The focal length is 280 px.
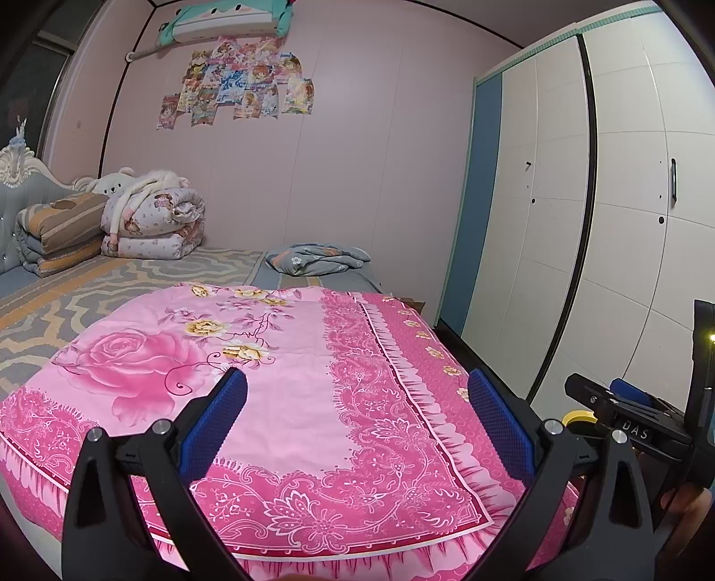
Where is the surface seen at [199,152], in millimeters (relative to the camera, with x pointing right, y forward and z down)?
(-1136, 1525, -979)

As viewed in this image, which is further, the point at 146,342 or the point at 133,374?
the point at 146,342

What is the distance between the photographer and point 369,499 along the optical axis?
0.24 metres

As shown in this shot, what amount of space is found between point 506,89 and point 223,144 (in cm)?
194.5

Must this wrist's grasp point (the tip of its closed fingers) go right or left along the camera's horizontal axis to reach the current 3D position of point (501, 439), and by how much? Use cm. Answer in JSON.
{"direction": "right", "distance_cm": 5.0}

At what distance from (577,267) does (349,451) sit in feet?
3.58

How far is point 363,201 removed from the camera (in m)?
1.81

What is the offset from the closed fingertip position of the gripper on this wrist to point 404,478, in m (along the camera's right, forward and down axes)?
(0.055, 0.143, 0.195)

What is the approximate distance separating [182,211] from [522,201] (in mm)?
1849

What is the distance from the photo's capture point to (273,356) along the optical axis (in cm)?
52.7

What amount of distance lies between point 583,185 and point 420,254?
128.0 cm

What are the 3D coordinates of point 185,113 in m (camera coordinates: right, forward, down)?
(-1.277, 1.396, -1.295)

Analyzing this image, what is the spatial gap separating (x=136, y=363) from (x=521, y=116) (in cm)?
191.8

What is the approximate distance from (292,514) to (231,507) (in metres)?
0.07

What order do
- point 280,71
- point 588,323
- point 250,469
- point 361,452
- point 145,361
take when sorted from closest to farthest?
point 250,469 → point 361,452 → point 145,361 → point 588,323 → point 280,71

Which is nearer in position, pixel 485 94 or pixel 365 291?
pixel 365 291

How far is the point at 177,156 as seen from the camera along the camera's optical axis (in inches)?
59.01

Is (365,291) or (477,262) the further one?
(477,262)

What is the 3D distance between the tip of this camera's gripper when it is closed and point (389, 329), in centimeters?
64.0

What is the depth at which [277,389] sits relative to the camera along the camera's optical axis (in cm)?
43.7

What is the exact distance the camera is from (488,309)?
1471 millimetres

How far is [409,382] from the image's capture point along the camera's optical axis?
51.5cm

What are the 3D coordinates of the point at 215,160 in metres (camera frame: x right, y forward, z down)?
(-1.000, 1.569, -0.902)

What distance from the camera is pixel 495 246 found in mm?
1454

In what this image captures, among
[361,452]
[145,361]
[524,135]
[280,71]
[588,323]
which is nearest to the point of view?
[361,452]

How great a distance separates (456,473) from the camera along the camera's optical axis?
0.29 meters

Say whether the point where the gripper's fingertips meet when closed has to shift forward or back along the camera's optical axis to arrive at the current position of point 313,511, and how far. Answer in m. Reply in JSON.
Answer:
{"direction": "forward", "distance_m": 0.081}
